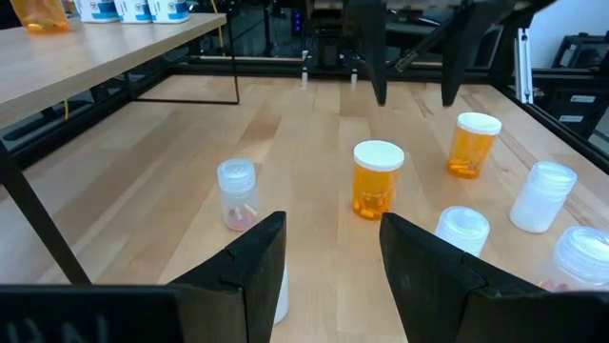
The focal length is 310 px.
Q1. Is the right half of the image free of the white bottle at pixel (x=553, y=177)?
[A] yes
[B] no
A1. B

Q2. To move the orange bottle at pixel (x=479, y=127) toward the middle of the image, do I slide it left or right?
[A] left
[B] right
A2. A

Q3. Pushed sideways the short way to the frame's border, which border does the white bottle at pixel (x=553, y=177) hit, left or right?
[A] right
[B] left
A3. A

